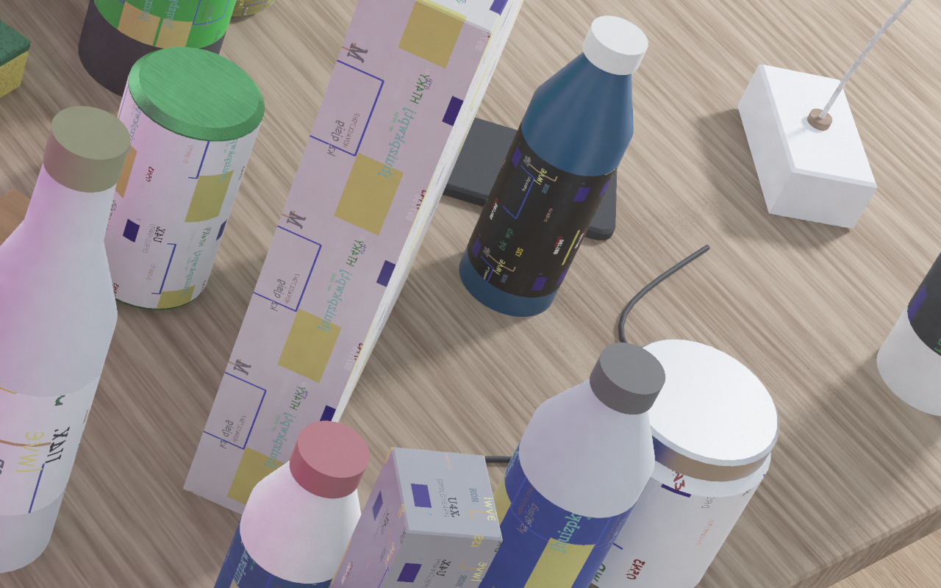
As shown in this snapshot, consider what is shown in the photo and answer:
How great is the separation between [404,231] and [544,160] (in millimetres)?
233

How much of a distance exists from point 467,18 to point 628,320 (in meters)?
0.411

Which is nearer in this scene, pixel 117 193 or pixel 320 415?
pixel 320 415

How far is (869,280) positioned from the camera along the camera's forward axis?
133.9 centimetres

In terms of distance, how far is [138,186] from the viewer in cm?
107.5

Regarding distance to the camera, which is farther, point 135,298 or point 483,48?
point 135,298

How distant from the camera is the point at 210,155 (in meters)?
1.059

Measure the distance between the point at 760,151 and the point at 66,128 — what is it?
620mm

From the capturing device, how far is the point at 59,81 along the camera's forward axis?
4.044 ft

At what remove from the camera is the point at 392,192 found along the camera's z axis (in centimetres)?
91.6

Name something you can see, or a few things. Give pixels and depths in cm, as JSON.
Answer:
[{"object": "bottle", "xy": [555, 174], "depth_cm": 114.8}]

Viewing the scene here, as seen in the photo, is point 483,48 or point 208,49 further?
point 208,49

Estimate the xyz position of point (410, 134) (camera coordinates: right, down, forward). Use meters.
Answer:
(-0.024, -0.063, 0.896)

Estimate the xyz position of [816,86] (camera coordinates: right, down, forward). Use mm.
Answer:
(214, -128, 1399)

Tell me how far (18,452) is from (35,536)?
0.064 m

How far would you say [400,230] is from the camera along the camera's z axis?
92.7 centimetres

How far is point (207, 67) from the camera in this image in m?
1.083

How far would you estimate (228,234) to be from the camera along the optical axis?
1.188m
